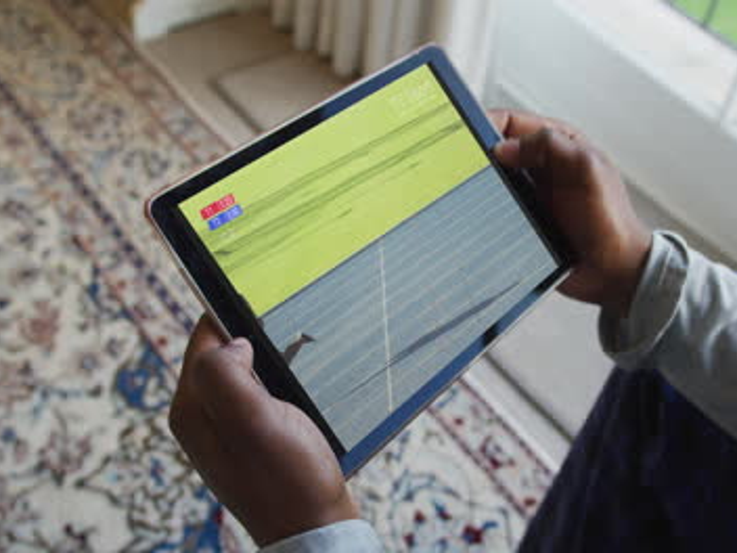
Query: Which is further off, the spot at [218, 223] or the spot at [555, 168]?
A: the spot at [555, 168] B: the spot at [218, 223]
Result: A
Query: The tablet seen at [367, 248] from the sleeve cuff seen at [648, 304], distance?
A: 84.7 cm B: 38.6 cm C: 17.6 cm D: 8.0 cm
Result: C
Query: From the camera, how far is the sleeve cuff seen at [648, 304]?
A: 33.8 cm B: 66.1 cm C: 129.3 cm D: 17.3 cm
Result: B
